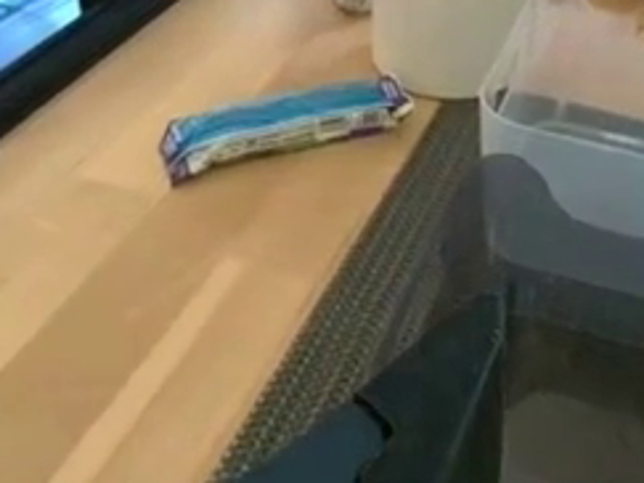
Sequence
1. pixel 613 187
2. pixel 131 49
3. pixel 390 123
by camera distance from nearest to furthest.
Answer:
pixel 613 187, pixel 390 123, pixel 131 49

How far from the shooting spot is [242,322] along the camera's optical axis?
381 millimetres

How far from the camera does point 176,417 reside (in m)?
0.346

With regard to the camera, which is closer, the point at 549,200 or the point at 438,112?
the point at 549,200

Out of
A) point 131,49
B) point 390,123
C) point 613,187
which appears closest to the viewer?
point 613,187

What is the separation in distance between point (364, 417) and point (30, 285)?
1.151 ft

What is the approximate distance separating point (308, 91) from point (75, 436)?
0.224 m

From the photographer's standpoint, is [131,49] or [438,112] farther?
[131,49]

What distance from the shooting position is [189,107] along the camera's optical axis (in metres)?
0.502

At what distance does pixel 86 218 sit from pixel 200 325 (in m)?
0.092

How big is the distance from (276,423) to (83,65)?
27.9 cm

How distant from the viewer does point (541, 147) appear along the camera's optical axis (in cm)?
33.6

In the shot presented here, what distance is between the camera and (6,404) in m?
0.354

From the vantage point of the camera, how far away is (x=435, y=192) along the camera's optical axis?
442mm

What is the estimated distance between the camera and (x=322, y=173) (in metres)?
0.456

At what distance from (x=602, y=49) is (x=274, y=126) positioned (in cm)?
24.1

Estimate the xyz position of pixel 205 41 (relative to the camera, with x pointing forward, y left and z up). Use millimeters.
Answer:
(555, 71, 127)

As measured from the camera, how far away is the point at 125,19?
21.84 inches

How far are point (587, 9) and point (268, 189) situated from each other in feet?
0.964

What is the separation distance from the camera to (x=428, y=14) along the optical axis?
0.475 metres

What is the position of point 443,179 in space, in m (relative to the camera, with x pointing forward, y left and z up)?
(0.452, -0.065, 0.033)

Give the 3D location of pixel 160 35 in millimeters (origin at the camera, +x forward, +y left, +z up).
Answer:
(559, 100, 131)
